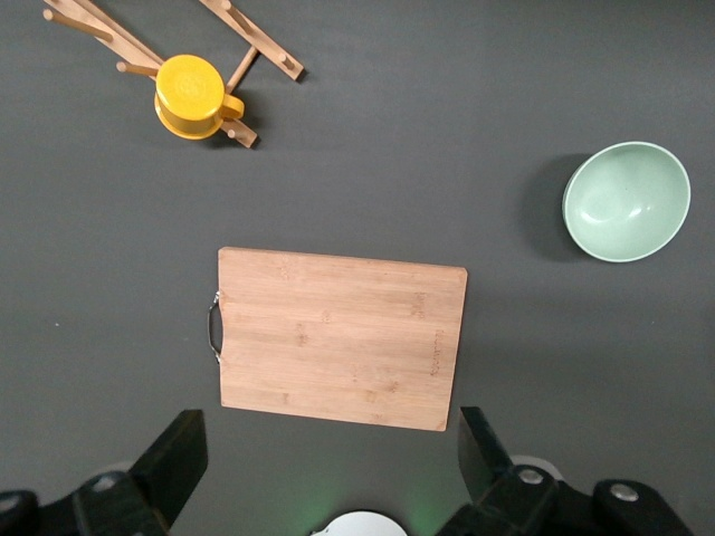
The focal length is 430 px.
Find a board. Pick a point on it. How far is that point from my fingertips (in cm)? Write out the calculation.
Where the fingertips would meet: pixel (333, 436), depth ~ 16.4 cm
Board: pixel (349, 340), depth ~ 59.1 cm
Forward = object depth - fingertip depth = 59.1 - 16.4 = 42.7 cm
Right of the fingertips ~ -0.6 cm
Down from the fingertips ~ 2.9 cm
Total distance = sqrt(forward**2 + right**2 + down**2) = sqrt(42.7**2 + (-0.6)**2 + 2.9**2) = 42.8 cm
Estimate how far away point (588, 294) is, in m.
0.561
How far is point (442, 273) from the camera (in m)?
0.558
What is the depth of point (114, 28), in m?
0.506
